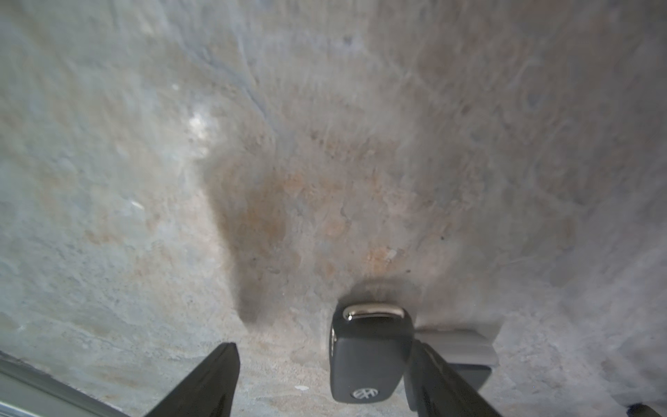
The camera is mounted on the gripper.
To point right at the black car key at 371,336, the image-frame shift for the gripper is up.
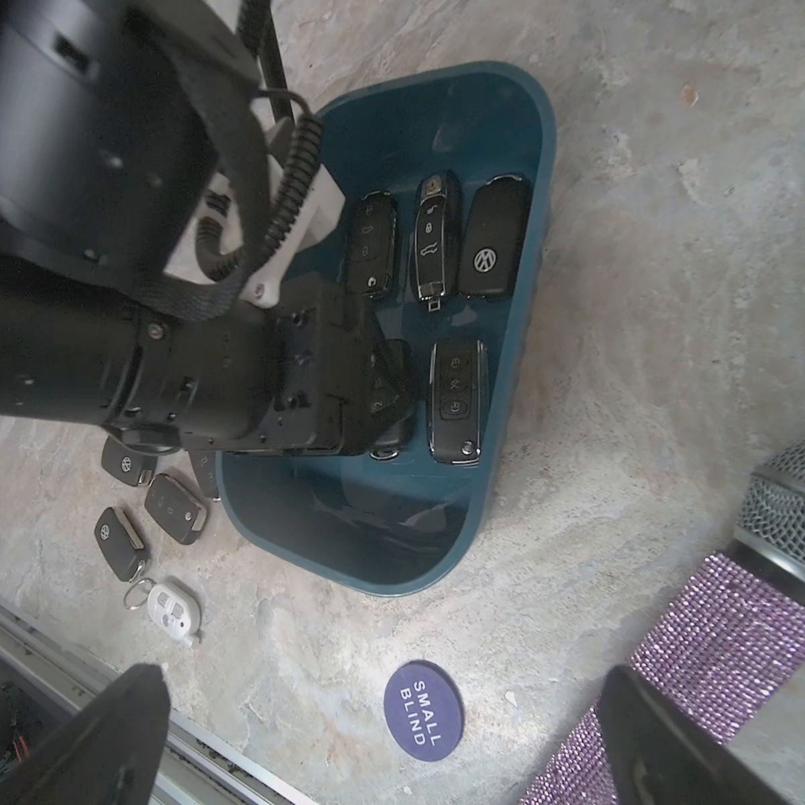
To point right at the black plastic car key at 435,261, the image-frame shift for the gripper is up.
